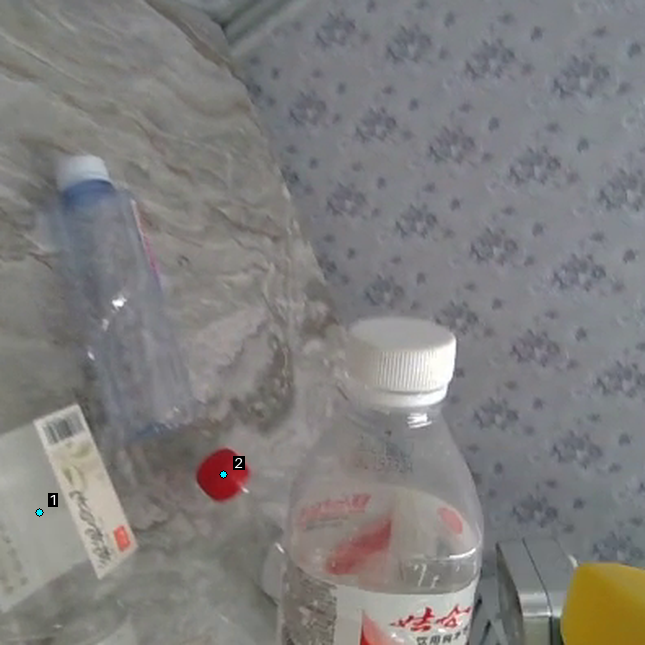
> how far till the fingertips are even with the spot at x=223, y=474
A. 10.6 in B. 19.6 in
A
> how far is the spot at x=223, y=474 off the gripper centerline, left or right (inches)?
left: 0.5 in
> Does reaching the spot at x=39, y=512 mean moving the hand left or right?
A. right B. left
B
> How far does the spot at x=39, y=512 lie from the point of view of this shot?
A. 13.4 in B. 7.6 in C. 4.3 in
A
